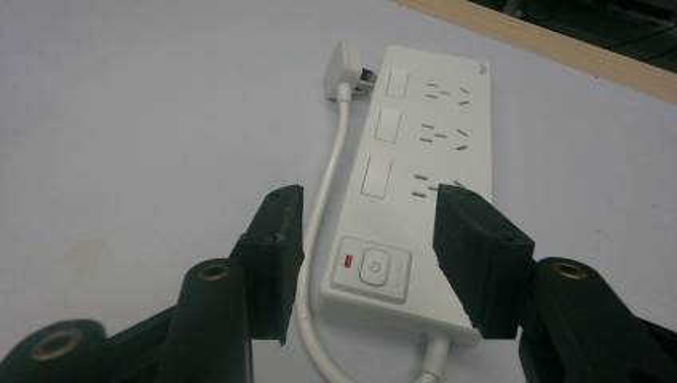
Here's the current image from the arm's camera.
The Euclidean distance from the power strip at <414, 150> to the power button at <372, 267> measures 86 millimetres.
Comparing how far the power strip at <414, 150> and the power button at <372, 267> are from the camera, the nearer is the power button.
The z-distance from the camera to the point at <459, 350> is 177 millimetres.
